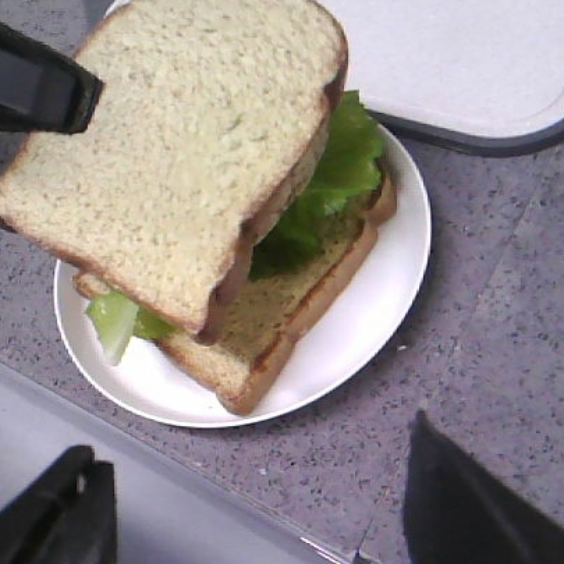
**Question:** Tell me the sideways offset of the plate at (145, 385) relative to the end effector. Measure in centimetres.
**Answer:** 4.9 centimeters to the left

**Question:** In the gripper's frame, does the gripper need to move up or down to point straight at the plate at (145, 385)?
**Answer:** down

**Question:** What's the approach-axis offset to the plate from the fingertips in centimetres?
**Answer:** 18.7 centimeters

